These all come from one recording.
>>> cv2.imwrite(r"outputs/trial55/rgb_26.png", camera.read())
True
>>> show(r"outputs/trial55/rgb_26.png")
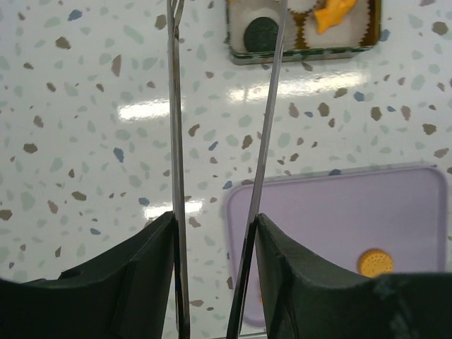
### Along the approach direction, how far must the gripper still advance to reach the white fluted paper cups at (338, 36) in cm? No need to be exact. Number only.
27

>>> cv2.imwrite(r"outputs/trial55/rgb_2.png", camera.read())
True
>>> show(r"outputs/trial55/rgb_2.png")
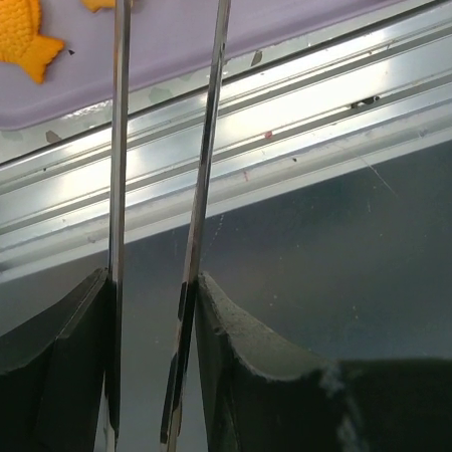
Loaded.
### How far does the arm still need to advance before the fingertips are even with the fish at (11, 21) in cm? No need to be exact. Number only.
13

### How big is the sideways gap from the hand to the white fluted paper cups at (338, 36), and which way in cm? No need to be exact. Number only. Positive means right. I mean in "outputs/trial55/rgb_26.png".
+14

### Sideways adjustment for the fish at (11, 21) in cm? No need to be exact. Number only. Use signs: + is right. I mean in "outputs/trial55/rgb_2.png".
-8

